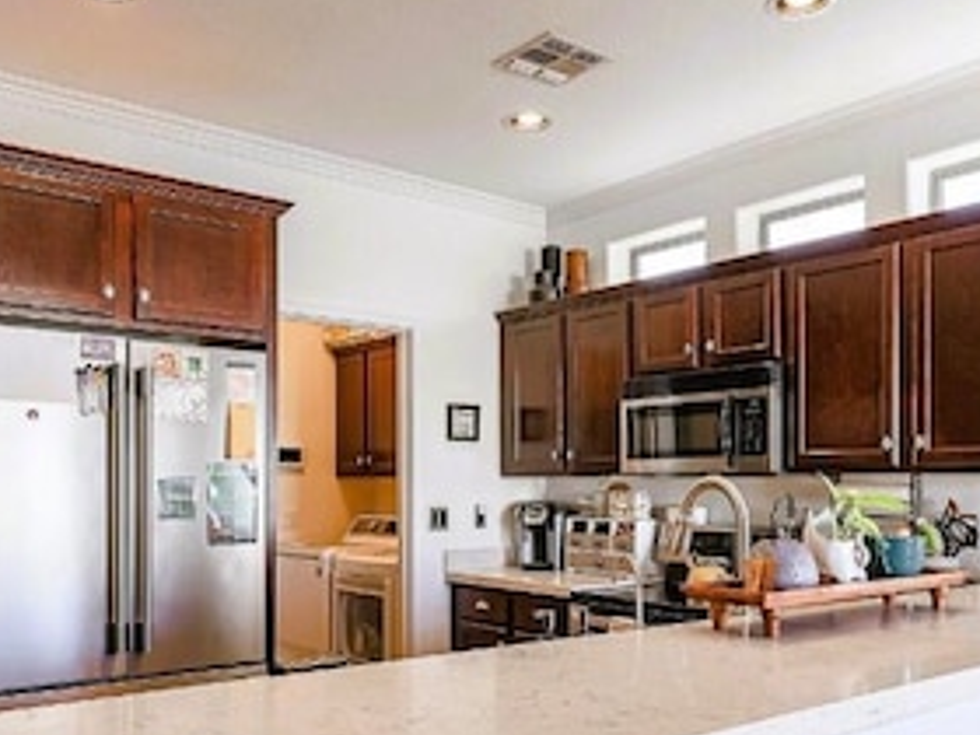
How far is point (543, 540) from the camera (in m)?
4.688
